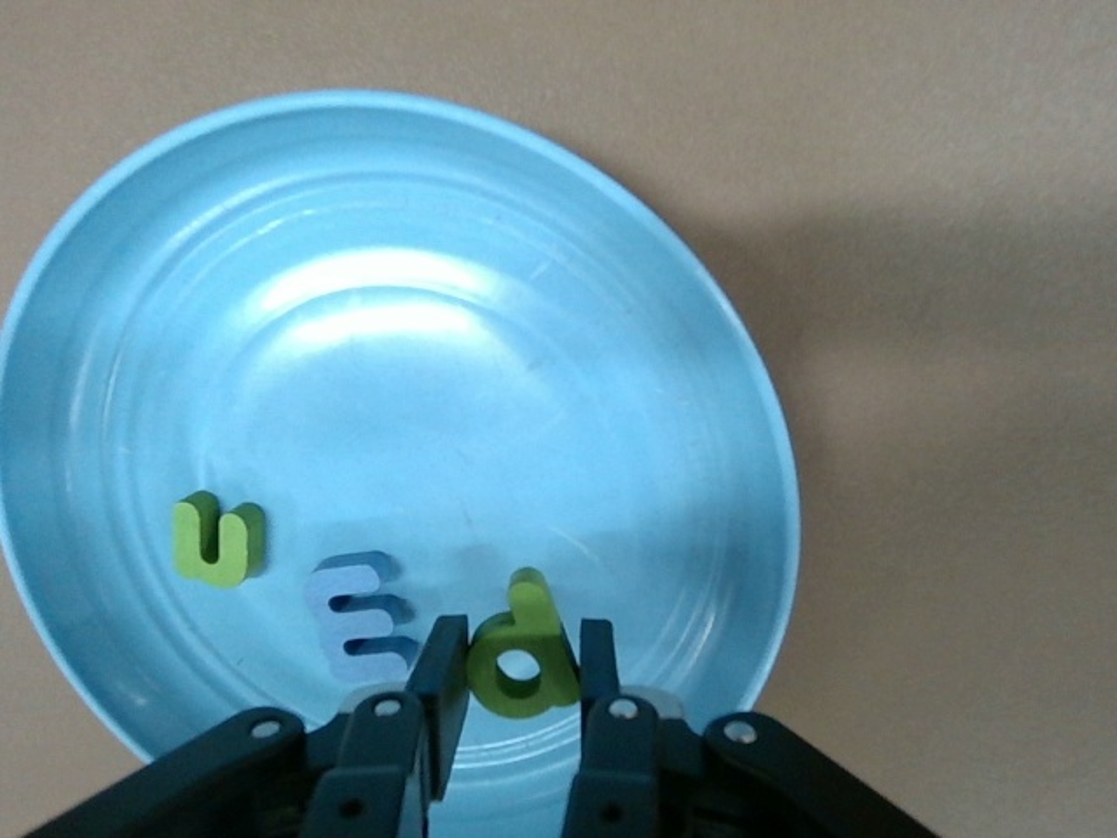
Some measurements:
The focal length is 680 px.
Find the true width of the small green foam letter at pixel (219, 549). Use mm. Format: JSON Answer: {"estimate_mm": 24}
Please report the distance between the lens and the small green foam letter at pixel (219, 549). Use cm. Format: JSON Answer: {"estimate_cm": 18.9}
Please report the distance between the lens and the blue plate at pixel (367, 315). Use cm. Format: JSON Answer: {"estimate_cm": 17.0}
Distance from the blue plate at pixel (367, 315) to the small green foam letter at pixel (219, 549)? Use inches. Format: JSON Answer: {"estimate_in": 3.2}
